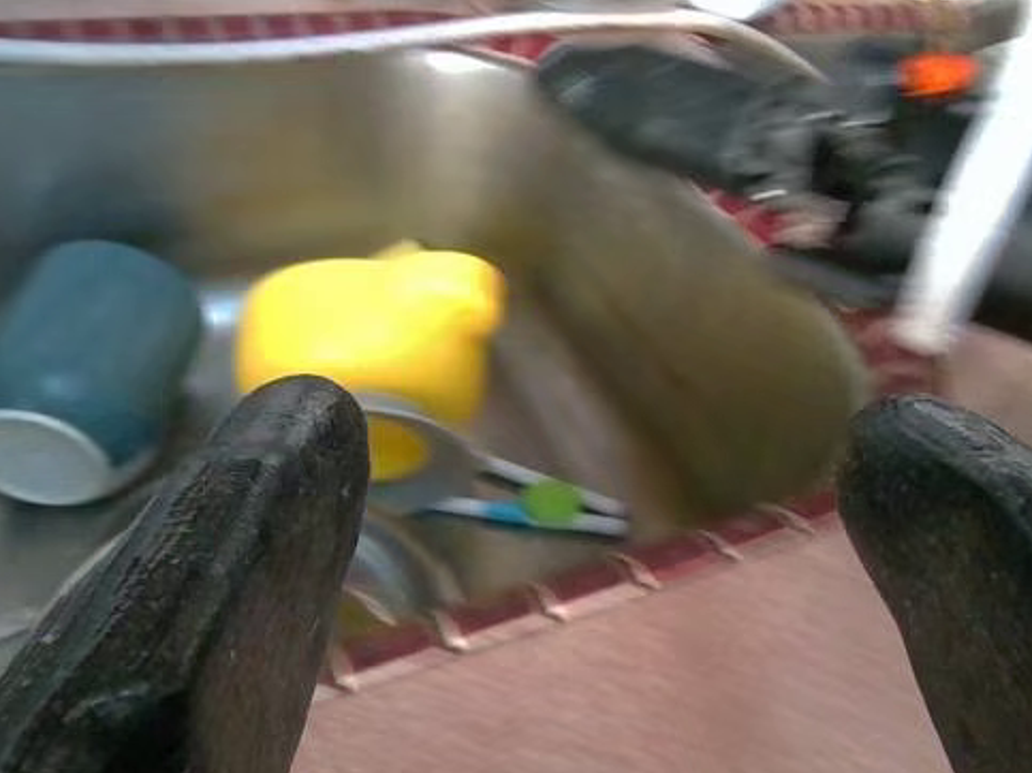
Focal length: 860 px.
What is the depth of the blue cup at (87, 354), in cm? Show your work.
Physical size ≈ 11.1 cm
Endpoints: (16, 497), (140, 251)
Apparent size = √((140 - 16)² + (497 - 251)²) = 275 px
Distance = focal length · physical size / apparent size = 860 · 11.1 / 275 = 34.7 cm
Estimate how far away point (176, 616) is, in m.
0.06
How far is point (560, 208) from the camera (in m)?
0.41
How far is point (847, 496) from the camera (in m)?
0.10
